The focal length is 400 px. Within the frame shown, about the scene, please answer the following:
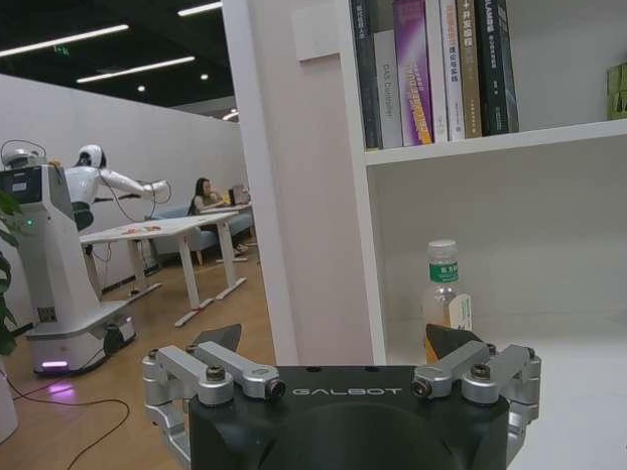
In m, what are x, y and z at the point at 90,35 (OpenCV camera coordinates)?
(-3.411, -3.042, 6.052)

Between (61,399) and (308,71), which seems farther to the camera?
(61,399)

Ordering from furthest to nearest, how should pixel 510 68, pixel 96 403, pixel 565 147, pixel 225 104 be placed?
pixel 225 104 > pixel 96 403 > pixel 565 147 > pixel 510 68

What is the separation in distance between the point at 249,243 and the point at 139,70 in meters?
3.29

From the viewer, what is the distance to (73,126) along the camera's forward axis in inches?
165.65

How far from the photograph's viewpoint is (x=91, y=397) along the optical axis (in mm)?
2160

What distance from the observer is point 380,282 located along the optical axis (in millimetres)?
626

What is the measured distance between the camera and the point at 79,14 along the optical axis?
5876mm

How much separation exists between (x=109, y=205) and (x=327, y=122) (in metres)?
4.24

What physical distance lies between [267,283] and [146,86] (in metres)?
6.71

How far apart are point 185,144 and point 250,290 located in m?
3.30

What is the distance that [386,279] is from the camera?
798 mm

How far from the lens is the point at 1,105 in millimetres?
3516

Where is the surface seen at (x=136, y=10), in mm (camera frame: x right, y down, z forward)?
(-2469, -3132, 5534)

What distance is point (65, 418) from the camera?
1.99m

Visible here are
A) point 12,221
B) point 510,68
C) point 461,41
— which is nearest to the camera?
point 461,41

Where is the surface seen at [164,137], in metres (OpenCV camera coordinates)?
(-2.104, -1.377, 5.617)

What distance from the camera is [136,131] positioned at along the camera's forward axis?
5.12 metres

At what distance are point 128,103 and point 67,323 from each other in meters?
3.47

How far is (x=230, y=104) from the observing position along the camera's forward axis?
6430 mm

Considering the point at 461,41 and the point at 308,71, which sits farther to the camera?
the point at 308,71

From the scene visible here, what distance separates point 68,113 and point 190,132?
2146 mm
